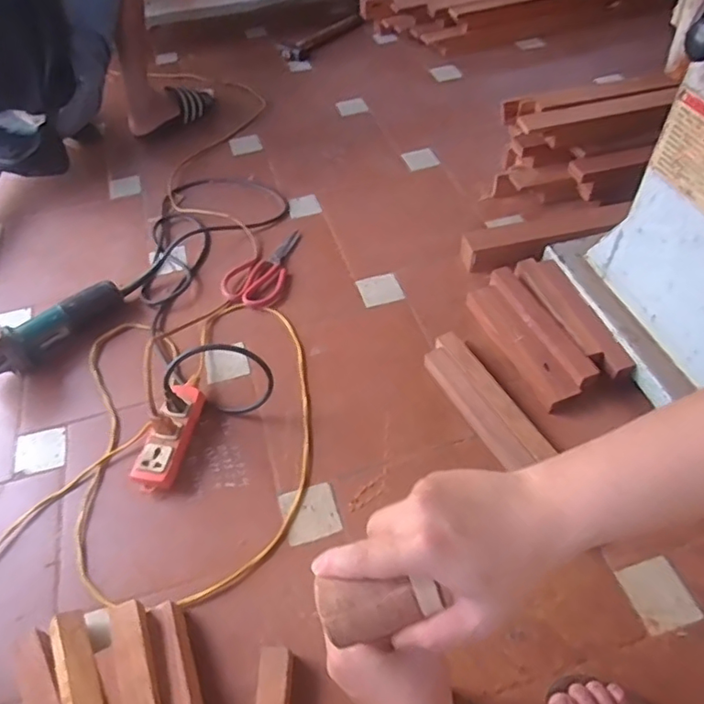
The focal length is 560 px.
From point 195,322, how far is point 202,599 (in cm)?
48.9

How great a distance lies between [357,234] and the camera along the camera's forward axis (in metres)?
1.174

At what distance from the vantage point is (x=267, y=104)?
5.003 ft

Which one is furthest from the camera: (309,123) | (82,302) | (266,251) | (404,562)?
(309,123)

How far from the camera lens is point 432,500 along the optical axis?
1.143 feet

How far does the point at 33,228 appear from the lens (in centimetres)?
126.5

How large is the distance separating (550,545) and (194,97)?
152.7 cm

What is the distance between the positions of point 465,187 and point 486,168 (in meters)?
0.080

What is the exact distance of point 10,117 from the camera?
1.166 m

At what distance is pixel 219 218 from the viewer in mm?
1196

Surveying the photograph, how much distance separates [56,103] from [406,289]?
866 mm

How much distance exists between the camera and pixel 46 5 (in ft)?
3.631

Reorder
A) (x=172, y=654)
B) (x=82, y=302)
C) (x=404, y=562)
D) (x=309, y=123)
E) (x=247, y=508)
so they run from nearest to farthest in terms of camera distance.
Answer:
1. (x=404, y=562)
2. (x=172, y=654)
3. (x=247, y=508)
4. (x=82, y=302)
5. (x=309, y=123)

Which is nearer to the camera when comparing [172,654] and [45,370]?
[172,654]

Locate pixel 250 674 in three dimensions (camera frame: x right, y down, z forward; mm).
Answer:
(-118, 373, 653)

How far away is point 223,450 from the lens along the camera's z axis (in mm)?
856

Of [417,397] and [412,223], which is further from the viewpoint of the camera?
[412,223]

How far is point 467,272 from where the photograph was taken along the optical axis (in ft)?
3.487

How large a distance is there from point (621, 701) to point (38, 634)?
2.222 feet

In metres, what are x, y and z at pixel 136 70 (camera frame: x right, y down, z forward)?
(-0.543, -0.709, 1.372)

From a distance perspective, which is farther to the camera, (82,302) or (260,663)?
(82,302)

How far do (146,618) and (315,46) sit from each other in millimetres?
1731

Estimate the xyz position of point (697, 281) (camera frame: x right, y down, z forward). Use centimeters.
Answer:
(46.2, -9.4, 75.6)
